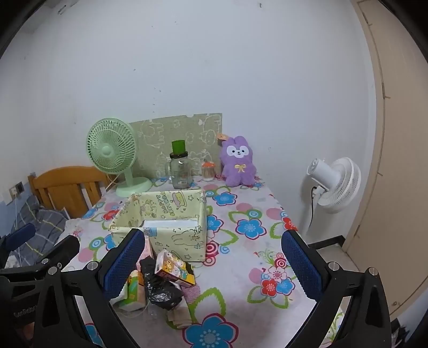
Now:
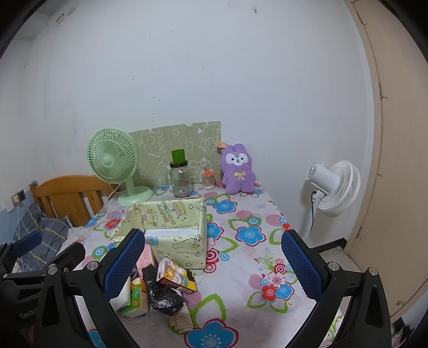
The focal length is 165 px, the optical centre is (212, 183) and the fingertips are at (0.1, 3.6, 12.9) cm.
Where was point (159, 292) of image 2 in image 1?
[158, 285]
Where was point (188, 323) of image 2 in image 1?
[187, 318]
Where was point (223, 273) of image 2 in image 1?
[223, 266]
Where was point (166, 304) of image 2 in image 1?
[164, 298]
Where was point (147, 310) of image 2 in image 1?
[144, 304]
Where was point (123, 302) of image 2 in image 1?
[120, 296]
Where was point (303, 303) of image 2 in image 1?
[303, 300]
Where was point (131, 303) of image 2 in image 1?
[128, 296]
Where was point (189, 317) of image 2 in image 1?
[188, 311]
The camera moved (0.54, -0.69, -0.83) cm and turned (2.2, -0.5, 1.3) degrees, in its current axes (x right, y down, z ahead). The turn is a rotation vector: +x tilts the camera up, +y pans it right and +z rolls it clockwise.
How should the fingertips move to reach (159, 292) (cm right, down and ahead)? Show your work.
In image 1: (158, 285)
Lens distortion: too large to triangulate
Depth: about 22.4 cm
Right of the camera: about -8.9 cm
Down from the camera: about 18.3 cm
Offset = (right, down, depth) - fingertips = (-8.9, 18.3, 22.4) - (0.1, 3.6, 12.9) = (-9.0, 14.7, 9.5) cm
If I closed now, would that point be between the fingertips? no
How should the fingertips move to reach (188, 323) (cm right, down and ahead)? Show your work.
In image 1: (187, 318)
Lens distortion: too large to triangulate
Depth: about 19.7 cm
Right of the camera: about -4.0 cm
Down from the camera: about 23.0 cm
Offset = (right, down, depth) - fingertips = (-4.0, 23.0, 19.7) - (0.1, 3.6, 12.9) = (-4.1, 19.4, 6.8) cm
If I closed now, would that point be between the fingertips? no
